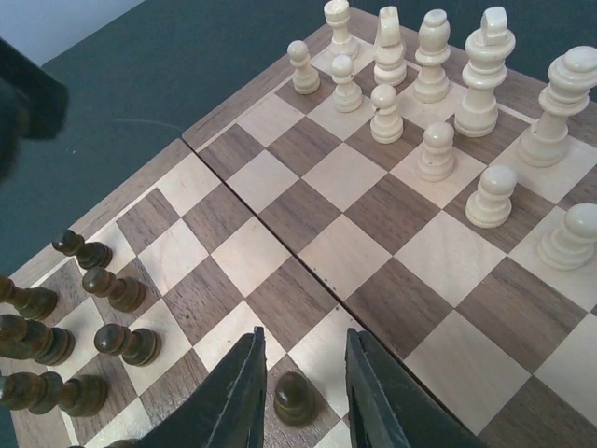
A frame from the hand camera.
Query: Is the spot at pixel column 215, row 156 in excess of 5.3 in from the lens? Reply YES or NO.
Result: YES
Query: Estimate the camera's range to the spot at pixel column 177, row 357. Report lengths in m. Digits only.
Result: 0.154
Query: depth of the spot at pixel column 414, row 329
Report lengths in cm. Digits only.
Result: 13.4
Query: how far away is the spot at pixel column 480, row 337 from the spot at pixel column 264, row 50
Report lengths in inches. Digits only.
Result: 9.9
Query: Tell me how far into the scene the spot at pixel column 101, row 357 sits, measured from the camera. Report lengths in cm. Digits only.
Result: 16.5
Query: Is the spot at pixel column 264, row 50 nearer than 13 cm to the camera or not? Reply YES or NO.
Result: NO
